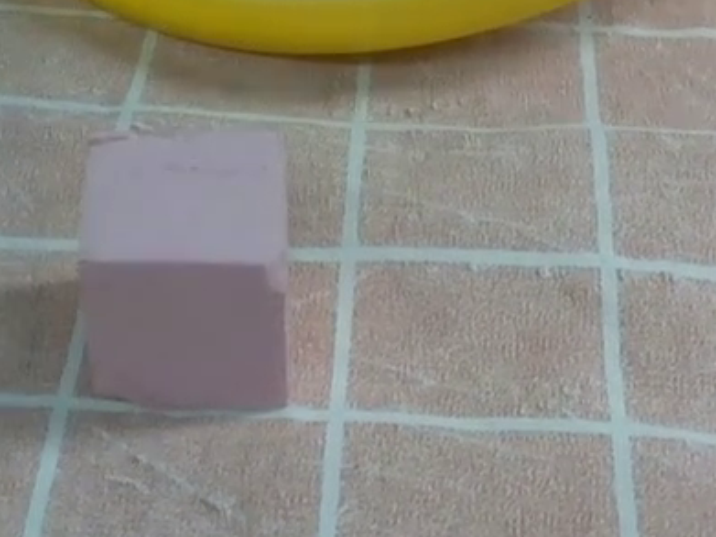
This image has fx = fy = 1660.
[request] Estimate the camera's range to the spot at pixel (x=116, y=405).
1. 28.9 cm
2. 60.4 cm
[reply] 1
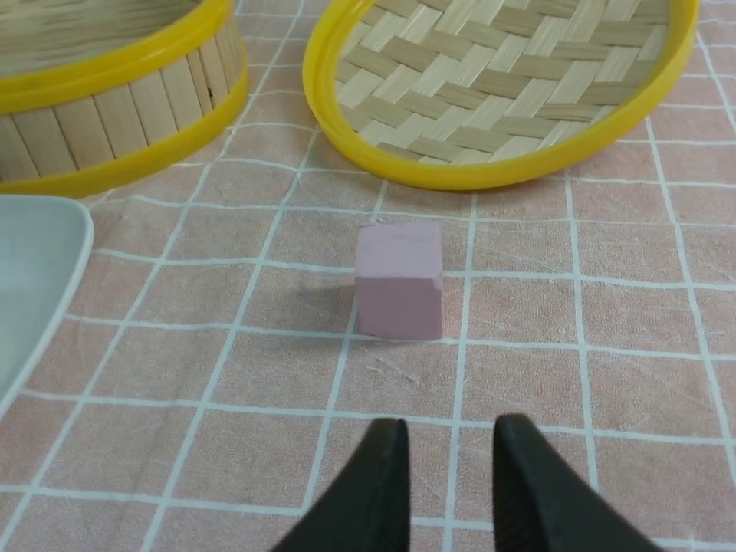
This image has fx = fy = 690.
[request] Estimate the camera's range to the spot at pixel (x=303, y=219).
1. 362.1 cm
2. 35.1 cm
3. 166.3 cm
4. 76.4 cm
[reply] 2
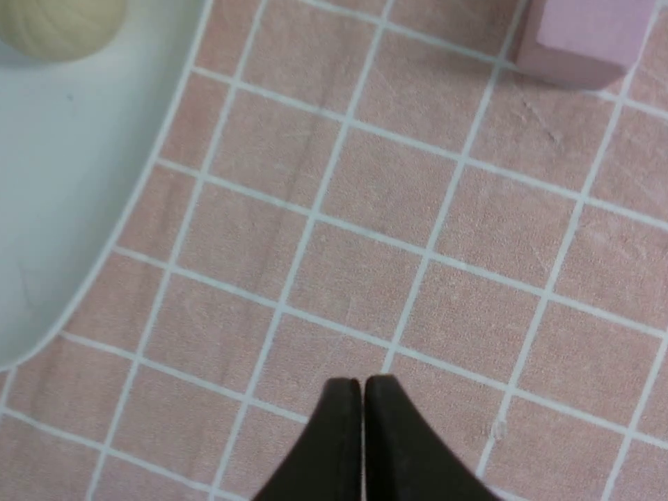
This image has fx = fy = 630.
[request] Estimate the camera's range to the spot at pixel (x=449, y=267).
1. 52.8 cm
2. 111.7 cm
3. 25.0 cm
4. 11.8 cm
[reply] 3
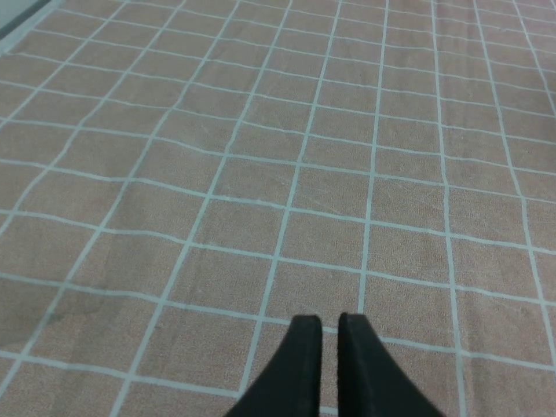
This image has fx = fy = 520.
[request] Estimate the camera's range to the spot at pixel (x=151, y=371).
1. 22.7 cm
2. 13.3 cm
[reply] 1
